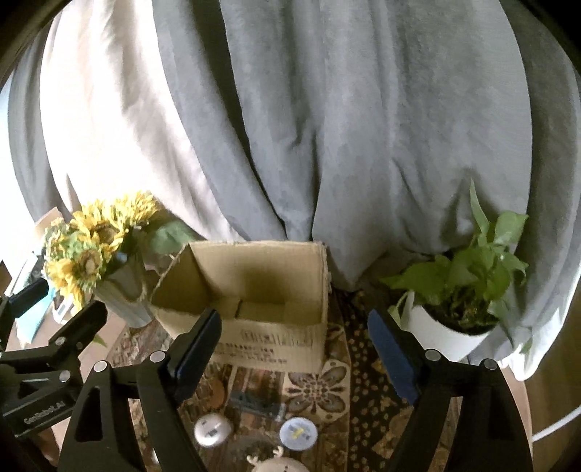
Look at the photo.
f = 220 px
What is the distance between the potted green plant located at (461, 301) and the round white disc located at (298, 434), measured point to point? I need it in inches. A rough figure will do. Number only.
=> 11
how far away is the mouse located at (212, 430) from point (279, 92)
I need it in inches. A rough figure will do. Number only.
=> 18
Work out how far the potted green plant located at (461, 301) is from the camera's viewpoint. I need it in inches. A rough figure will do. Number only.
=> 9
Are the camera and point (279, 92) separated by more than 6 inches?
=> yes
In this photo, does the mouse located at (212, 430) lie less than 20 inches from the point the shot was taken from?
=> yes
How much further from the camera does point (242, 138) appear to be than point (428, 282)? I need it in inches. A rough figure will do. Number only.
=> 3
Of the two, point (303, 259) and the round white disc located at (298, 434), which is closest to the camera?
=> round white disc located at (298, 434)
